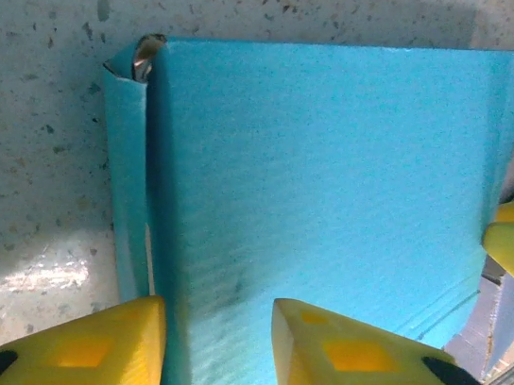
To center the gripper on the box @ (x=317, y=174), go left or right?
Answer:
Right.
How far ahead of the fingertips is the box @ (x=317, y=174), measured along the gripper's pointing direction, in mm?
Answer:
Approximately 25 mm.
